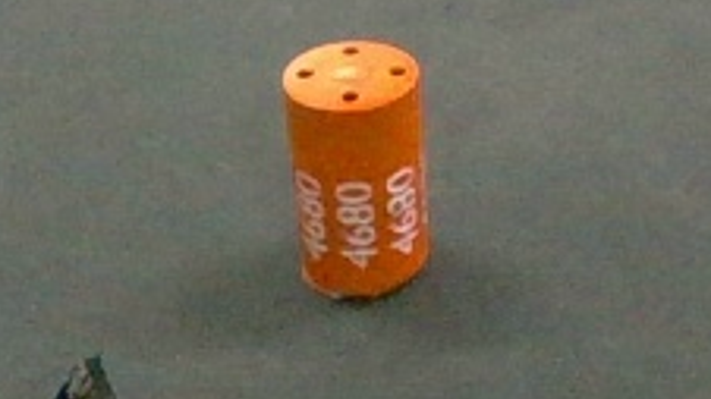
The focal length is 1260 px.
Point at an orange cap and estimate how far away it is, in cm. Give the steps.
Location: (357, 168)
Edges: (350, 42), (364, 300)
Span in pixels = sqrt((364 - 350)^2 + (300 - 42)^2) = 258 px
Actual span ≈ 8.7 cm
Depth = focal length * actual span / span in pixels = 1260 * 8.7 / 258 = 42.5 cm
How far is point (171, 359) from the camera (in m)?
0.40
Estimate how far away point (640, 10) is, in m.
0.63
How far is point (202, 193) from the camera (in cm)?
48.2
